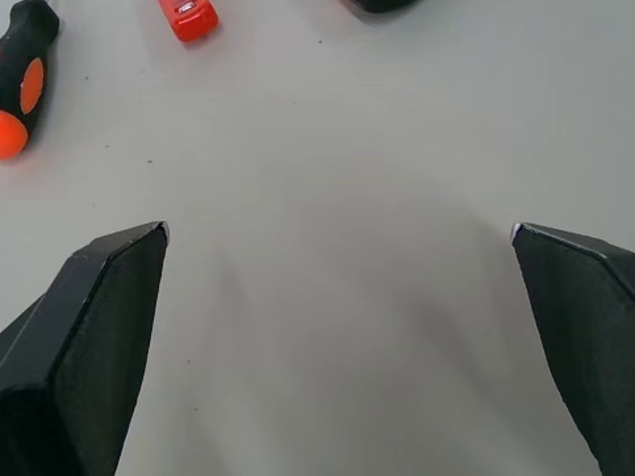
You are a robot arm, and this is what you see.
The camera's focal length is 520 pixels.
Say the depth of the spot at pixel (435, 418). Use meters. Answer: 0.101 meters.
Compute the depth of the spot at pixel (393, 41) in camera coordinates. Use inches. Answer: 6.1 inches.
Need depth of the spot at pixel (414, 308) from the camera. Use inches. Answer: 4.5 inches.
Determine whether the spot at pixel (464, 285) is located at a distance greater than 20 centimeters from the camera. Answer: No.
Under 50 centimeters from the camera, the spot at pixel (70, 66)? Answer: Yes.
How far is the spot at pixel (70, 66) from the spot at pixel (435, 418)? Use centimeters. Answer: 19.4 centimeters.
